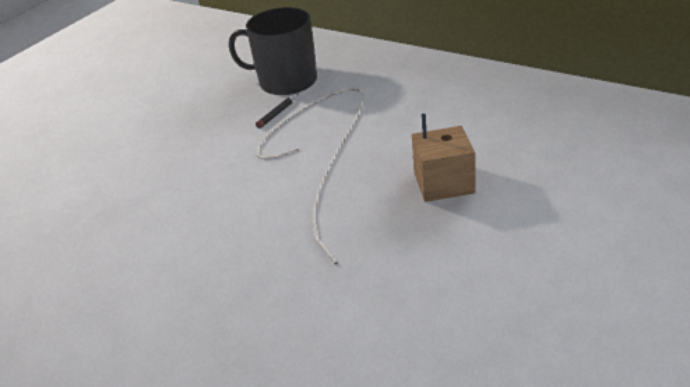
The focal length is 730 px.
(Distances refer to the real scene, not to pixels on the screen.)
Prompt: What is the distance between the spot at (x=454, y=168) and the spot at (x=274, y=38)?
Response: 36.1 cm

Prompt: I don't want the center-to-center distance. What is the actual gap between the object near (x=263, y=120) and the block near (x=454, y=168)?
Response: 24.8 cm

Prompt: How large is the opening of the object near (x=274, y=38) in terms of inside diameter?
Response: 9.2 cm

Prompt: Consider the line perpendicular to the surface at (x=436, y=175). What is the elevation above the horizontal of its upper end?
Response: 0 deg

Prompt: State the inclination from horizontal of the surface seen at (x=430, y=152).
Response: 2 deg

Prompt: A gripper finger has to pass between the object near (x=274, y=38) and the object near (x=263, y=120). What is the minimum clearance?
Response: 1.1 cm

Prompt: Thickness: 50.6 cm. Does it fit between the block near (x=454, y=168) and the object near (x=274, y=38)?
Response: no

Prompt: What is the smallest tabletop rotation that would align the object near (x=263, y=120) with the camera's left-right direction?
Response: 55 deg

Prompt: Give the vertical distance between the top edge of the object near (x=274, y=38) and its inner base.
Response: 10.0 cm

